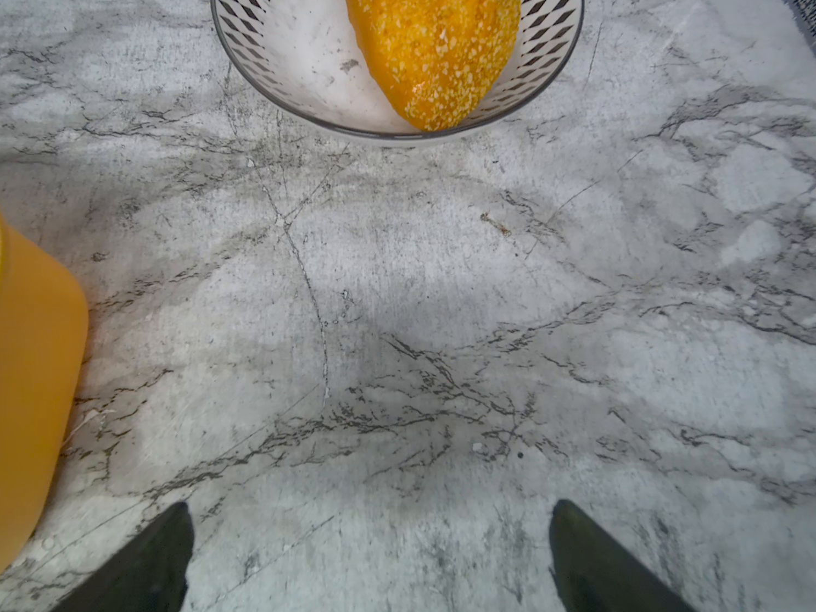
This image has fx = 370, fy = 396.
Operator: How much should the claw move across and up or down to aim at the white patterned bowl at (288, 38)? Report lengths in centimetres.
Robot: 5.6 cm to the left, 13.1 cm up
Operator: how far ahead along the gripper direction is the white patterned bowl
Report lengths in centimetres.
Robot: 22.4 cm
